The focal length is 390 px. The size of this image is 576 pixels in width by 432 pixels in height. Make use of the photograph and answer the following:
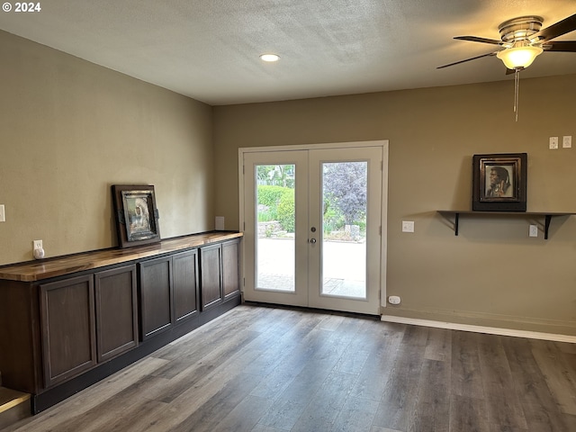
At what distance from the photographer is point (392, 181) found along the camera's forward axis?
4430 millimetres

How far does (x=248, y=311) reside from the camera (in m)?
4.88

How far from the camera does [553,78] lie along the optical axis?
151 inches

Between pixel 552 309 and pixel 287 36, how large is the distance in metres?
3.66

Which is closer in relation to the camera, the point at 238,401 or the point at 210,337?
the point at 238,401

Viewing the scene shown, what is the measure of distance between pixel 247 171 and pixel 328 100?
136 cm

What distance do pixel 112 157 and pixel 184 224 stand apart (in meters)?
1.27

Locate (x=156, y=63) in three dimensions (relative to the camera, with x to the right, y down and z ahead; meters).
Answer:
(-1.17, -1.36, 3.47)

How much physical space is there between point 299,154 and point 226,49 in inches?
74.4

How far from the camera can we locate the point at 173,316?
3877 millimetres

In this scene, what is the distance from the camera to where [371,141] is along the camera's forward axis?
448cm

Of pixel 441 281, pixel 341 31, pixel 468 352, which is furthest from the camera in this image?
pixel 441 281

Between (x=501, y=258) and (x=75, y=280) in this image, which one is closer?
(x=75, y=280)

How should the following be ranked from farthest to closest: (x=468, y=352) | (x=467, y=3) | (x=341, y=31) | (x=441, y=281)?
(x=441, y=281) → (x=468, y=352) → (x=341, y=31) → (x=467, y=3)

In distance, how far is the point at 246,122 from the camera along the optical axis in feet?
16.7

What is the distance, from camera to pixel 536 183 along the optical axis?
3.91m

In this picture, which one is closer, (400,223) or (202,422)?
(202,422)

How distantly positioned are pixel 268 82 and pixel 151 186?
5.41 feet

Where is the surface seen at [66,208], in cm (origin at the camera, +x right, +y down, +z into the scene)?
(-184, -6, 324)

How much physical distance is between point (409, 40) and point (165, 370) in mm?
3289

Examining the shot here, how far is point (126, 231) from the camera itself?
3.74 m

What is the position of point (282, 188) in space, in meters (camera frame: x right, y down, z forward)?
(-0.07, -0.35, 4.96)

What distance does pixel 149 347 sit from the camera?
11.9 ft
